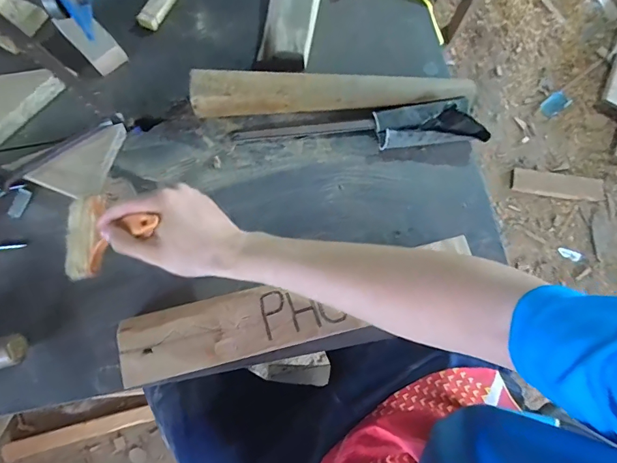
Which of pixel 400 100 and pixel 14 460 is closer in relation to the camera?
pixel 400 100

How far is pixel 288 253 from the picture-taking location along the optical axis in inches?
14.63

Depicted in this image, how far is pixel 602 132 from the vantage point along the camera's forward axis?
1.418 metres

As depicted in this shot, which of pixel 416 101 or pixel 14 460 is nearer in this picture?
pixel 416 101

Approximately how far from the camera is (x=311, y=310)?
1.460 feet

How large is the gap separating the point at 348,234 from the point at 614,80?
59.21 inches

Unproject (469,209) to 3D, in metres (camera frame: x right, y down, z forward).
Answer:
(0.202, -0.028, 0.512)

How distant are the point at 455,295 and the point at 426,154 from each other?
0.252 metres

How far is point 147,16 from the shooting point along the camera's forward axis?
0.560 meters

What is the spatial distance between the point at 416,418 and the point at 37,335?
1.431ft

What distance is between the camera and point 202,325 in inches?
17.12

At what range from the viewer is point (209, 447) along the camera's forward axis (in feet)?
1.626

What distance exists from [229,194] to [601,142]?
1.459 metres

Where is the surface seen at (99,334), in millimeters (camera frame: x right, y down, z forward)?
(-242, 119, 471)

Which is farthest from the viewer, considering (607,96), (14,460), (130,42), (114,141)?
(607,96)

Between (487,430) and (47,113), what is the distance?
62.6 cm

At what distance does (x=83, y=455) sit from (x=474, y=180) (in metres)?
1.189

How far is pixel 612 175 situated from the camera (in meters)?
1.374

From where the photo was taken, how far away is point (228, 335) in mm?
434

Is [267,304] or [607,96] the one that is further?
[607,96]

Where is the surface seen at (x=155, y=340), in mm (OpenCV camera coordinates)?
(-162, 115, 432)

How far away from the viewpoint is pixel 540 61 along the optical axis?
1.482 m

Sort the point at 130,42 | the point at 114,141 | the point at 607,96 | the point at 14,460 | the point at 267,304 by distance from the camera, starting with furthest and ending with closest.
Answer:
the point at 607,96
the point at 14,460
the point at 130,42
the point at 114,141
the point at 267,304
